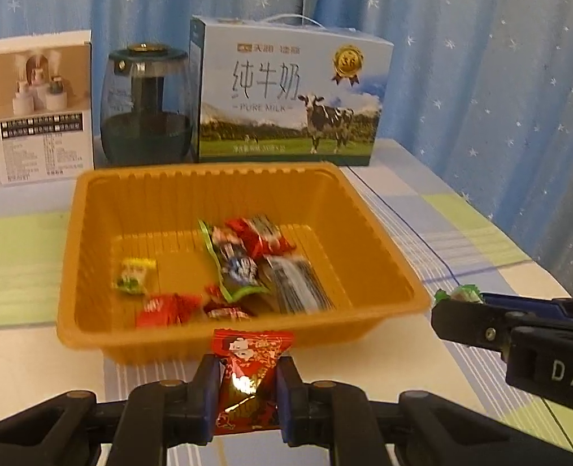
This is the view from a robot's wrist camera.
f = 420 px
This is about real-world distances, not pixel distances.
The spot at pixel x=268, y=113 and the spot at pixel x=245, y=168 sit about 169 millimetres from each other.
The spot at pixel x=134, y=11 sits 692 millimetres from the camera.
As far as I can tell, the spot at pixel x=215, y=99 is 528 millimetres from the camera.
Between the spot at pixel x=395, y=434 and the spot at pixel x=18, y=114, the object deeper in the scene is the spot at pixel x=18, y=114.
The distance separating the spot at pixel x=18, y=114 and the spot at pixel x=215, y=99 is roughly 256 millimetres.
